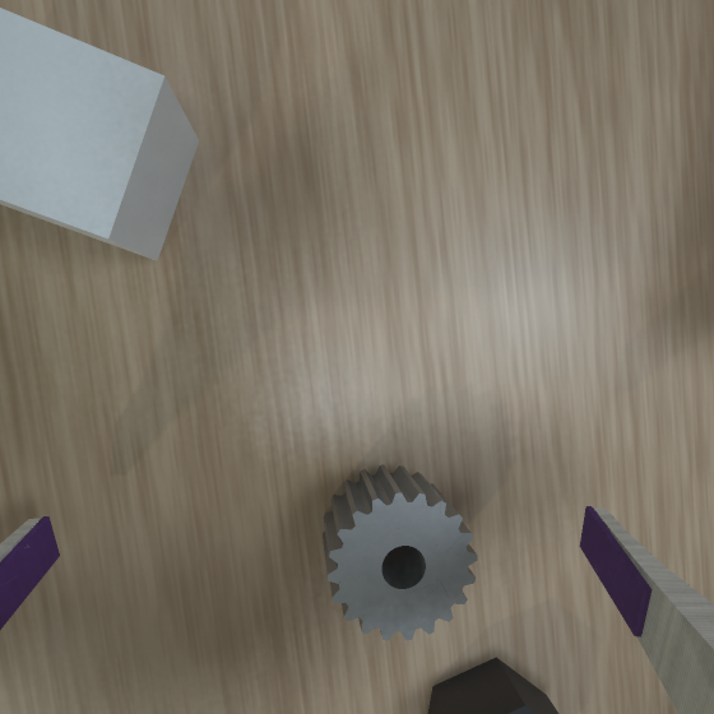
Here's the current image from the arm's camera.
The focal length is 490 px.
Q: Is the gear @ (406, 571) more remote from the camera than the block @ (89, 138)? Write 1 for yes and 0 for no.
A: 1
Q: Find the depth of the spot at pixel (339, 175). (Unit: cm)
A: 11.8 centimeters.
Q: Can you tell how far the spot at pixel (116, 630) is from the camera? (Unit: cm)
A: 11.8 centimeters.
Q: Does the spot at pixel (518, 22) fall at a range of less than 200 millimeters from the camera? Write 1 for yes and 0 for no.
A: 1
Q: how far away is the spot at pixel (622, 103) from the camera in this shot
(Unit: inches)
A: 4.9 inches.
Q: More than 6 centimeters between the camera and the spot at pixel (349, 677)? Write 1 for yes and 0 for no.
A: 1
